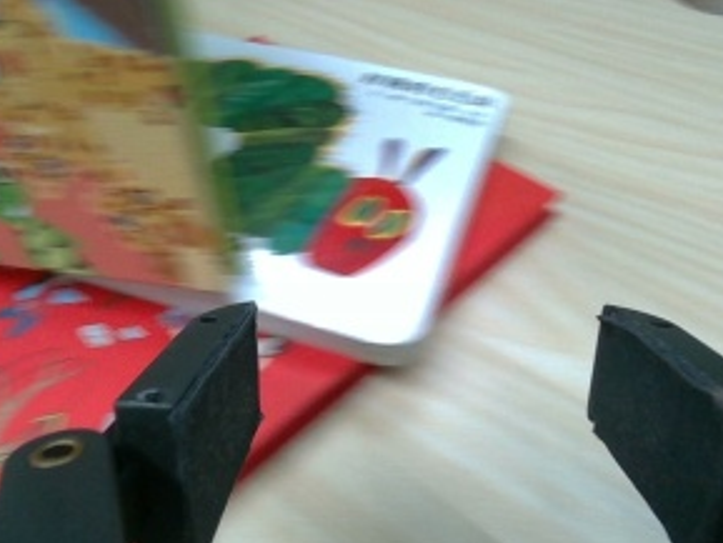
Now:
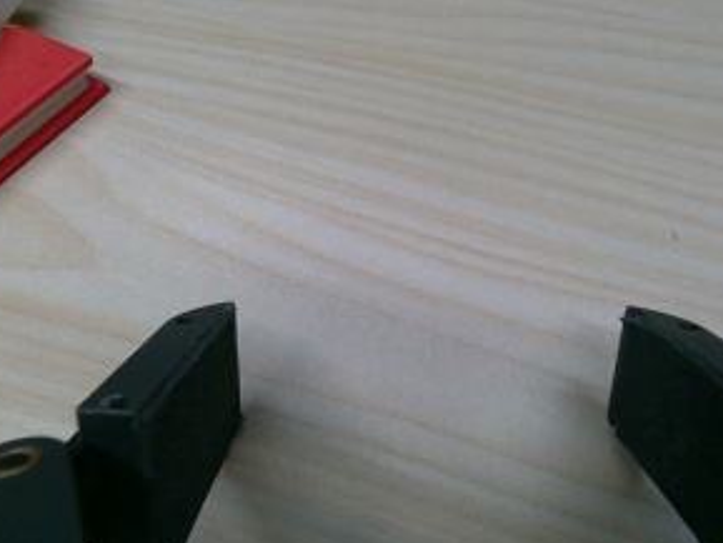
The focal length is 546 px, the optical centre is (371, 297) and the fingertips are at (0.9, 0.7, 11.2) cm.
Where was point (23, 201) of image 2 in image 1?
[509, 292]
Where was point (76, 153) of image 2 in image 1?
[539, 260]
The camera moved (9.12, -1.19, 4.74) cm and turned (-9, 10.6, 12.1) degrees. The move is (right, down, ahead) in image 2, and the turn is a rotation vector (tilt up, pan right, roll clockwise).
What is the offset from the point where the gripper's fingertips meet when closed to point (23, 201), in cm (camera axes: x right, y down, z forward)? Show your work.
In image 1: (509, 292)
Lens distortion: small
With the camera's turn undone = (509, 292) rotated by (9, -10.6, -12.1) degrees = (394, 189)
Parallax in x = 394 − 23 = 371 px
Pixels from centre = 394 − 371 = 23 px
Depth = (focal length × move right − pixels from centre × move ahead) ÷ parallax = (546 × 9.12 − 23 × 4.74) ÷ 371 = (4979.52 − 109.02) ÷ 371 = 4870.5 ÷ 371 = 13.1 cm
Right of the camera = (x − centre x) × depth ÷ focal length = (23 − 371) × 13.1 ÷ 546 = -8.3 cm
Down from the camera = (y − centre y) × depth ÷ focal length = (201 − 297) × 13.1 ÷ 546 = -2.3 cm
From the fingertips = (right, down, depth) − fingertips = (-8.3, -2.3, 13.1) − (0.9, 0.7, 11.2) = (-9.2, -3.0, 1.9) cm
Between the fingers? no
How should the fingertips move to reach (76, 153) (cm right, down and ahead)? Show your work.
In image 1: (539, 260)
Lens distortion: small
With the camera's turn undone = (539, 260) rotated by (9, -10.6, -12.1) degrees = (417, 152)
Parallax in x = 417 − 76 = 341 px
Pixels from centre = 417 − 371 = 46 px
Depth = (focal length × move right − pixels from centre × move ahead) ÷ parallax = (546 × 9.12 − 46 × 4.74) ÷ 341 = (4979.52 − 218.04) ÷ 341 = 4761.48 ÷ 341 = 14.0 cm
Right of the camera = (x − centre x) × depth ÷ focal length = (76 − 371) × 14.0 ÷ 546 = -7.6 cm
Down from the camera = (y − centre y) × depth ÷ focal length = (153 − 297) × 14.0 ÷ 546 = -3.7 cm
From the fingertips = (right, down, depth) − fingertips = (-7.6, -3.7, 14.0) − (0.9, 0.7, 11.2) = (-8.5, -4.4, 2.8) cm
Between the fingers? no
